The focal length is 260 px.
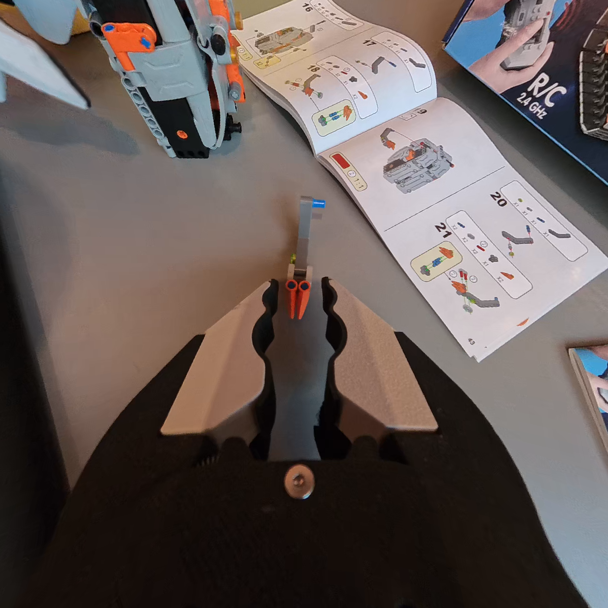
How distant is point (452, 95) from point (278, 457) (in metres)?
0.314

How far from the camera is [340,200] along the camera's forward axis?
0.191m

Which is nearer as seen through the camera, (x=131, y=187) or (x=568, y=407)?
(x=568, y=407)

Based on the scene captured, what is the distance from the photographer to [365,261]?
17.6 cm

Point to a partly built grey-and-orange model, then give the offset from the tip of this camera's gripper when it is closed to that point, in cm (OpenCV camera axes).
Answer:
(177,82), offset (-7.0, -11.3, -0.8)

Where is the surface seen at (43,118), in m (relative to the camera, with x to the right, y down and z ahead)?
(-0.217, -0.154, 0.213)

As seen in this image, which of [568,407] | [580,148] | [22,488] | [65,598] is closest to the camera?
[65,598]

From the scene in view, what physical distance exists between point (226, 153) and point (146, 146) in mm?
65

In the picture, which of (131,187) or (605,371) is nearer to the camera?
(605,371)

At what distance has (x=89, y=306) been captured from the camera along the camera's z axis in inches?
6.52

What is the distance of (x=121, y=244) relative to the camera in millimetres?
179

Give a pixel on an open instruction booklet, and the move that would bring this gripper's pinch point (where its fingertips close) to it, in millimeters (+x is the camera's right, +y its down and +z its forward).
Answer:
(427, 184), offset (93, -75, 35)

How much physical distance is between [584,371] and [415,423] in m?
0.162

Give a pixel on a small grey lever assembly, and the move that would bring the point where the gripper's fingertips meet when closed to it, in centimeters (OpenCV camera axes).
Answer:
(304, 243), offset (0.2, -2.7, 1.6)

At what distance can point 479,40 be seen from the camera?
190mm

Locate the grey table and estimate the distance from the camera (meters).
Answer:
(164,263), 0.175 meters

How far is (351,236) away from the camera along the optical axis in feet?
0.596

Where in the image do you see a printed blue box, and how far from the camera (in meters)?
[533,75], 0.175 meters

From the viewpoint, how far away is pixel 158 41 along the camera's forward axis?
12.9cm

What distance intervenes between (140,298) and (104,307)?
2.3cm

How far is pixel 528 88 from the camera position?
0.589 feet

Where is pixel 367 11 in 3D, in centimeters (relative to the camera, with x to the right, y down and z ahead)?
(6.4, -29.4, 25.6)
